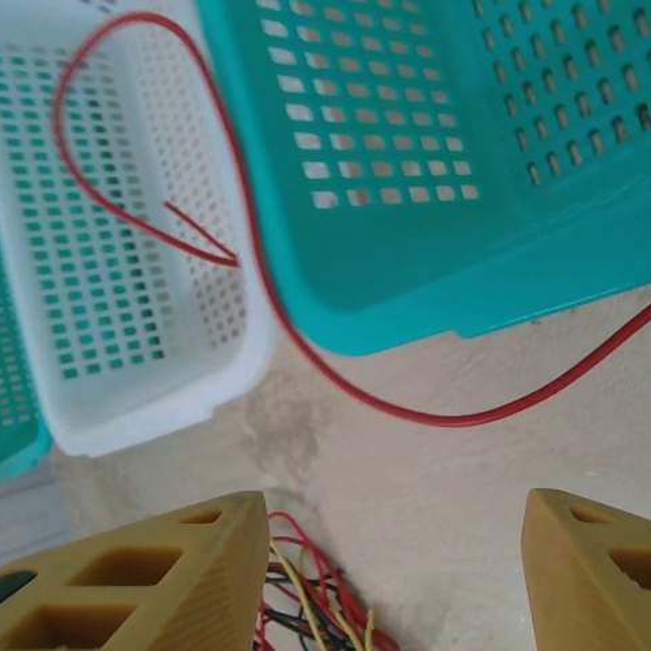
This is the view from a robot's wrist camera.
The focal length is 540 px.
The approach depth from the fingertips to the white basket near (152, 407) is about 12.7 cm.
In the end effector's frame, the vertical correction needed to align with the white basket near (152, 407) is 7.0 cm down.
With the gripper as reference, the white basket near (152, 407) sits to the left.
